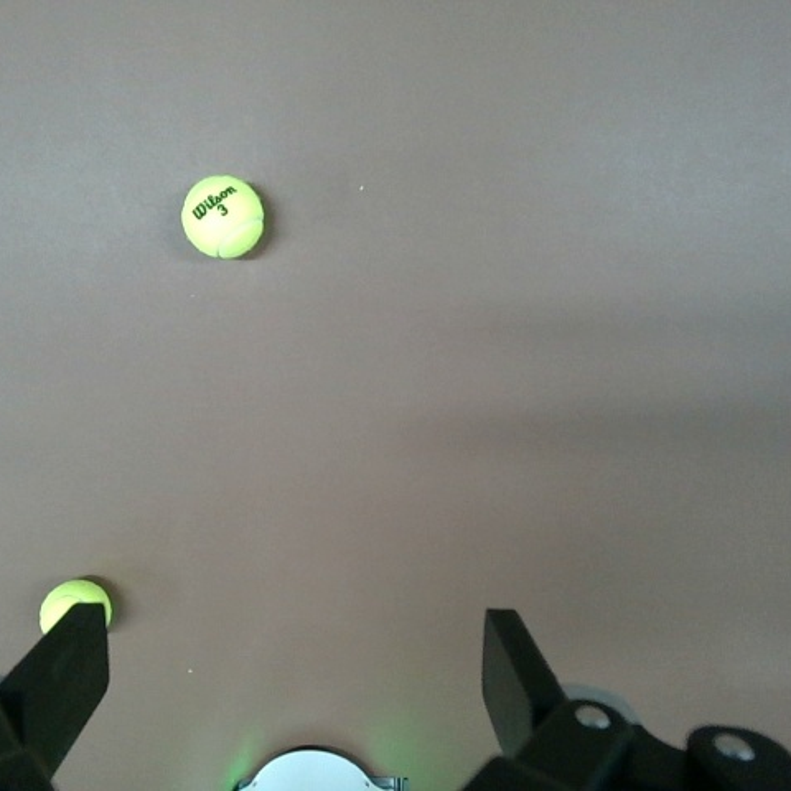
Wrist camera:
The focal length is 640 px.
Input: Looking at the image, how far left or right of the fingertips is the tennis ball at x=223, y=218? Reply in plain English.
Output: Just about 8.3 centimetres left.
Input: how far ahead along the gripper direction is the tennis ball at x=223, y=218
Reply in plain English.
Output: 37.4 centimetres forward.
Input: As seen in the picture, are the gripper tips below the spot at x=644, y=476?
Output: Yes.
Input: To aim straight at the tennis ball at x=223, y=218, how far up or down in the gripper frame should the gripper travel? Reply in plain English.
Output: Around 18.1 centimetres up, I think.
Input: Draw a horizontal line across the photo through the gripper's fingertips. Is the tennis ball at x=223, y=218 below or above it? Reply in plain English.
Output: In the photo, the tennis ball at x=223, y=218 is above the gripper's fingertips.
